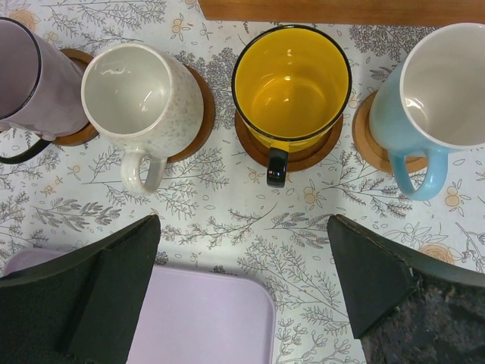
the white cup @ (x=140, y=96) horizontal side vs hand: left
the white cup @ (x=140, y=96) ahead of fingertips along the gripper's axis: 18.2 centimetres
